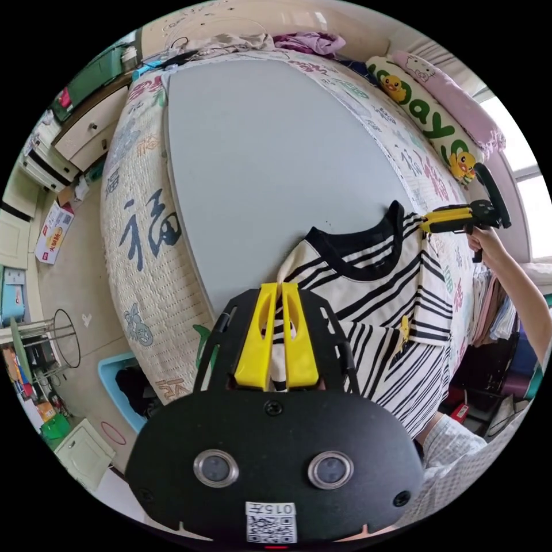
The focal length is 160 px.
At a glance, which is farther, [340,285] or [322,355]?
[340,285]

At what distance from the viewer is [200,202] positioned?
16.1cm

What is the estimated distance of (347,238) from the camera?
0.193 metres

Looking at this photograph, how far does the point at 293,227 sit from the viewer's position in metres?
0.181

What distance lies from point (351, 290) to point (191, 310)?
0.194 meters

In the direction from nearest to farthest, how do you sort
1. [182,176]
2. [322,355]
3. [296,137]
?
[322,355] → [182,176] → [296,137]

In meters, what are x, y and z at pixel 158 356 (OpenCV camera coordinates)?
(-0.156, 0.098, 0.164)

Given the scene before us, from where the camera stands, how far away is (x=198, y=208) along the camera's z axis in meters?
0.161

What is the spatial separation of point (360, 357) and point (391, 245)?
0.561 ft

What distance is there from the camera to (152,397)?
161mm

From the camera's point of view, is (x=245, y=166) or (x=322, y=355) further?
(x=245, y=166)

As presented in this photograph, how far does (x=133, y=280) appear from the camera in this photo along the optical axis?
16.2 cm

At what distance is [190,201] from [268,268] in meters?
0.122

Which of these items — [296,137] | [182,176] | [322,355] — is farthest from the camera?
[296,137]

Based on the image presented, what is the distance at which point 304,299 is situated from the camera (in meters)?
0.105

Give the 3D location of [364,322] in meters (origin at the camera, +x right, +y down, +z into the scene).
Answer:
(0.115, 0.055, 0.192)

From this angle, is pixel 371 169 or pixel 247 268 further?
pixel 371 169

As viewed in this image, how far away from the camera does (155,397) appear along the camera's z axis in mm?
162

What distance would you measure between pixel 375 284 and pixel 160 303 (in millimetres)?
278

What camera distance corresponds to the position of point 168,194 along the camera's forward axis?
0.553 feet

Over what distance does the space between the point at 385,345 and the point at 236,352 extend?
0.725 feet

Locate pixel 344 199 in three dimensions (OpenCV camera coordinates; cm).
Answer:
(9.3, -11.6, 19.9)
